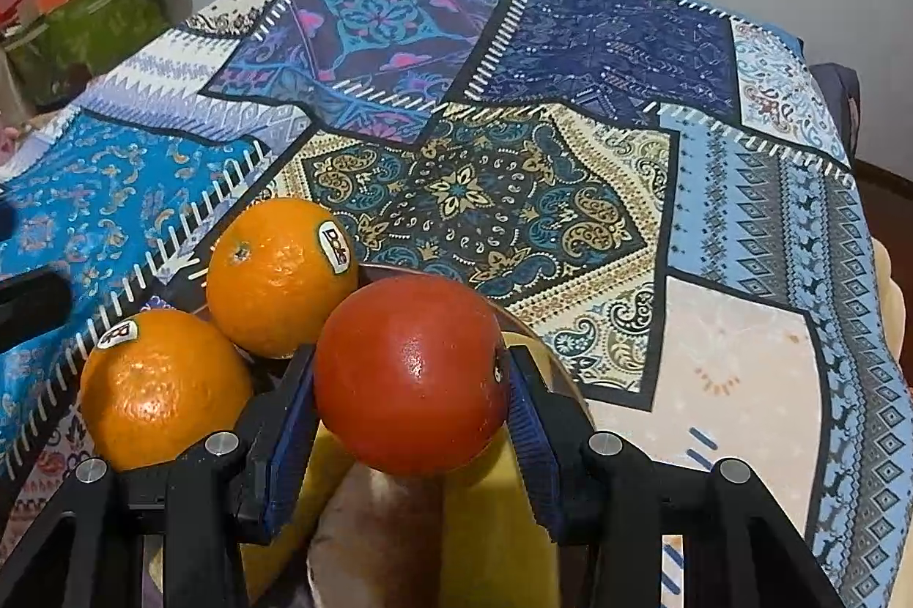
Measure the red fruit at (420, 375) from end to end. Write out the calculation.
True size ~ 4.4 cm
Endpoints: (314, 375), (506, 375)
Size in the image = 506 - 314 = 192 px
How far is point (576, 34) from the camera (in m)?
0.325
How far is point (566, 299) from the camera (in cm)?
19.9
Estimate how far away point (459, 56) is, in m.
0.339
